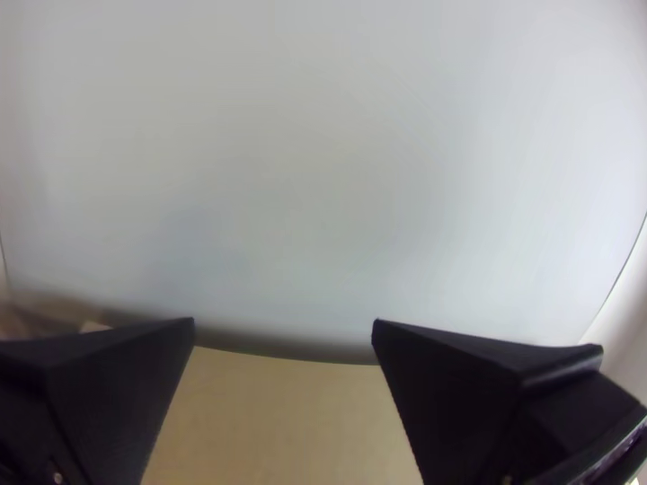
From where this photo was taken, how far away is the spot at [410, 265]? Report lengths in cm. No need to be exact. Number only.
56
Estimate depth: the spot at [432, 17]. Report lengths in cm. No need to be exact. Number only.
35
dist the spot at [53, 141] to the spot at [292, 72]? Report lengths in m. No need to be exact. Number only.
0.42
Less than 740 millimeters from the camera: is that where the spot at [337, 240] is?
yes
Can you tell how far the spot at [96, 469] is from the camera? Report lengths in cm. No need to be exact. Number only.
4
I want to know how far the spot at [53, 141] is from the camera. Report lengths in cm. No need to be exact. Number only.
35
